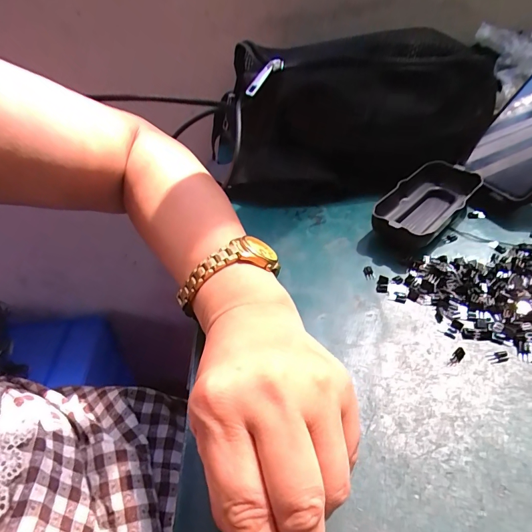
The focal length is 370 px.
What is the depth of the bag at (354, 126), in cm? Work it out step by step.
Endpoints: (213, 128), (495, 104)
Actual span: about 27.3 cm
Apparent span = sqrt((495 - 213)^2 + (128 - 104)^2) = 283 px
Depth = focal length * actual span / apparent span = 370 * 27.3 / 283 = 35.7 cm
